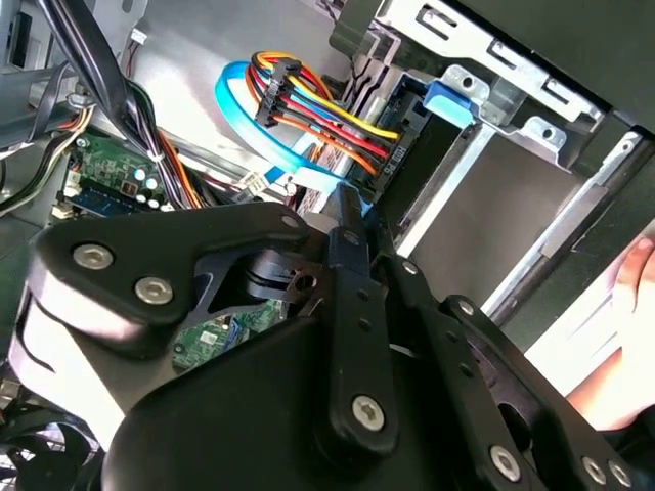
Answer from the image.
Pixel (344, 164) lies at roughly 15.8 centimeters from the camera.
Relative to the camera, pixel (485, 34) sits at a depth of 11.8 centimeters.
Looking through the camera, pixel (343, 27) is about 11.6 centimeters away.
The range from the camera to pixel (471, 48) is 12.0 centimeters.
